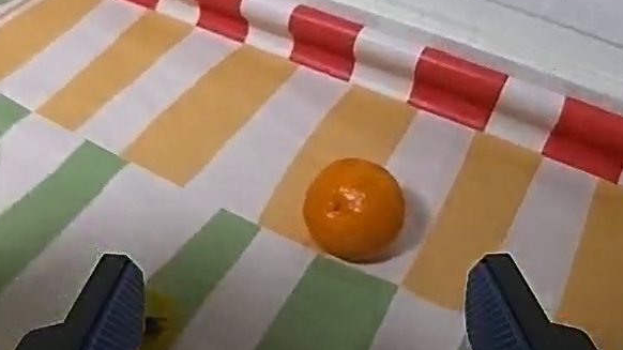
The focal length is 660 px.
3 cm wide hole, the orange at 351,209 pass or not
Return a boolean.
False
